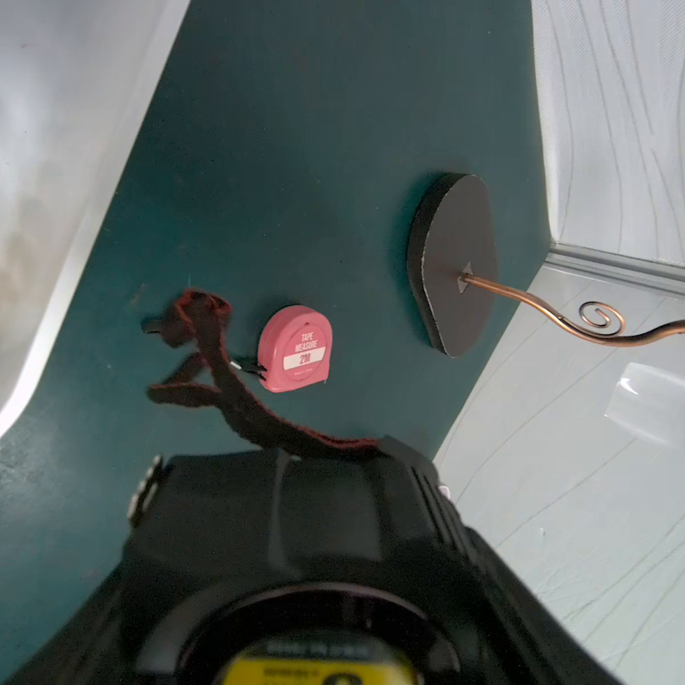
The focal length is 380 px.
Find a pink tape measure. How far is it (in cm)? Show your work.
Position in the image: (294, 343)
Opposite edges: (295, 305), (295, 389)
Size in pixels = 389 - 305 = 84 px
True size ≈ 5.6 cm
Distance = focal length × true size / size in pixels = 380 × 5.6 / 84 = 25.3 cm
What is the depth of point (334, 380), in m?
0.339
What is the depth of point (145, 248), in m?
0.199
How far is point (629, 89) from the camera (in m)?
0.387
